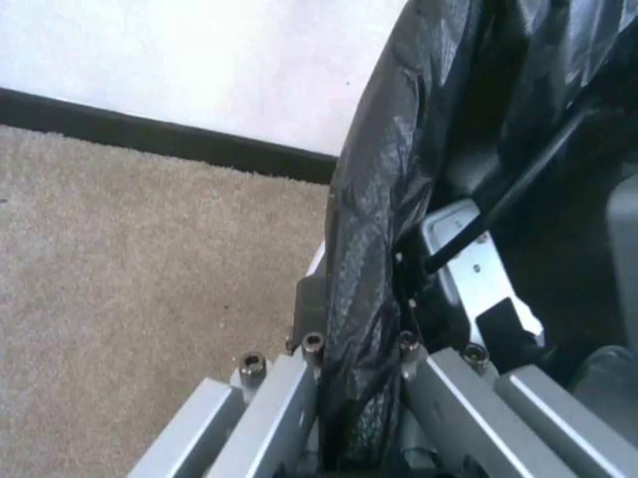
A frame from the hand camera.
When you look at this photo, can you tell me which of the two, the spot at pixel (348, 62) or the bag at (372, 265), is positioned farther away from the camera that took it?
Answer:
spot at pixel (348, 62)
Tell me how far into the scene the spot at pixel (158, 66) sits, measured from the camera. I need it in cm.
Answer:
44.6
From the viewpoint of this shot, is the spot at pixel (110, 340) under 100 centimeters away? Write 1 for yes and 0 for no.
Answer:
1
How far off is the spot at pixel (84, 172) from whoever took this picture? I need it in cm.
Answer:
50.3
Estimate depth: the spot at pixel (341, 89). I need it in cm.
Answer:
48.5
Please report the distance between the lens and the spot at pixel (76, 148). I need it in cm.
Answer:
51.6
What is the distance between the camera and the spot at pixel (133, 317)? I need it in cm.
Answer:
43.5
